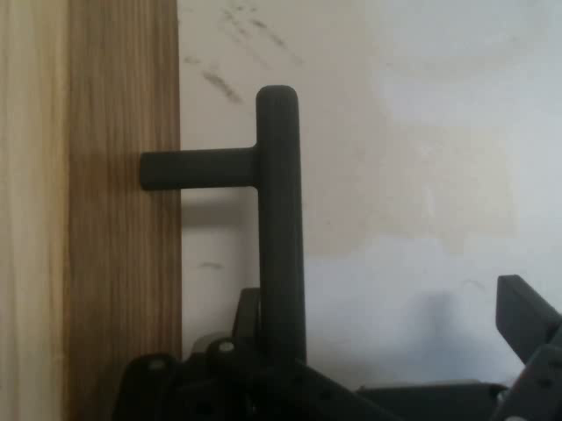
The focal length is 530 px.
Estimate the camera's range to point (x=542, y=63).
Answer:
9.5 in.
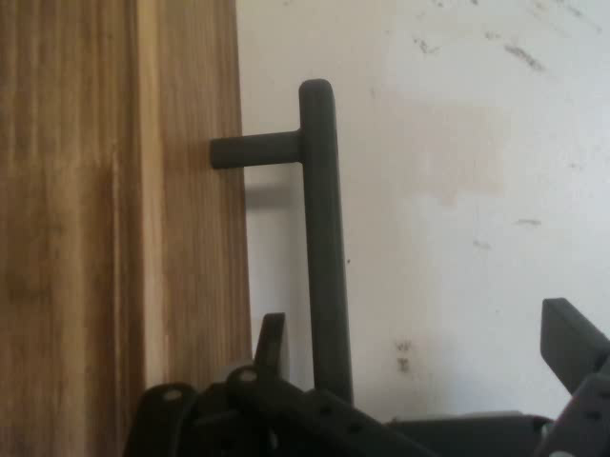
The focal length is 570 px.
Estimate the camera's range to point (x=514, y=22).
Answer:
11.9 in.
